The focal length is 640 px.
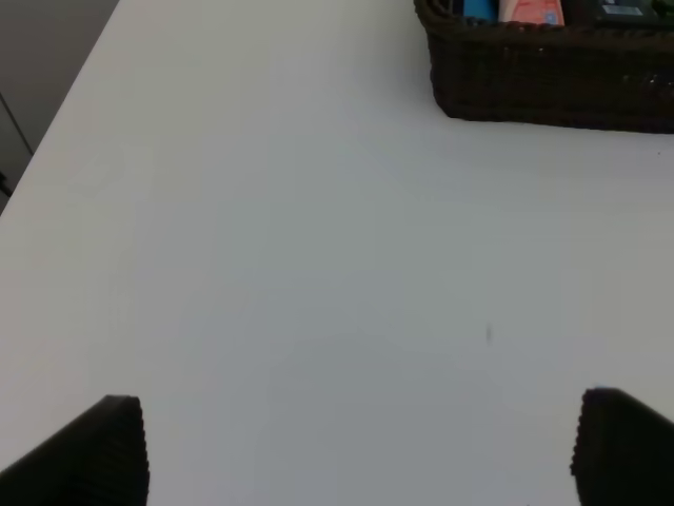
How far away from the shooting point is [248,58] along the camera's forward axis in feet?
1.79

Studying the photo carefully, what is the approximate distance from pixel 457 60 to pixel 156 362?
28.7 cm

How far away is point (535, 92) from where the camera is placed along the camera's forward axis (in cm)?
47.7

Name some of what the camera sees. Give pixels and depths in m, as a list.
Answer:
- dark basket (548, 79): 0.464 m

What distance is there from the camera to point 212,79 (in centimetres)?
52.9

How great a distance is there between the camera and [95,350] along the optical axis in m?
0.38

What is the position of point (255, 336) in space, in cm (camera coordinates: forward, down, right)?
(39.2, 4.9, -5.4)

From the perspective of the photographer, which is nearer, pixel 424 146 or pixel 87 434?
pixel 87 434

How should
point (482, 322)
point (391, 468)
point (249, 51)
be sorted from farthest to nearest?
point (249, 51) → point (482, 322) → point (391, 468)

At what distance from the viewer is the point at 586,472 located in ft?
0.37

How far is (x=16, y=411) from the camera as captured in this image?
35.8cm

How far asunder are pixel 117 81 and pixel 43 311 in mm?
216

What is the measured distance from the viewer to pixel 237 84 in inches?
20.72

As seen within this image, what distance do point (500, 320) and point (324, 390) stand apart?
0.399 ft

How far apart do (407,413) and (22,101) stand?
648 millimetres

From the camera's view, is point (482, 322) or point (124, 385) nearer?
point (124, 385)

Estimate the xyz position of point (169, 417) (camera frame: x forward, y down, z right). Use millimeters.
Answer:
(359, 89, -97)

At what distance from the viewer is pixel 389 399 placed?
0.37m
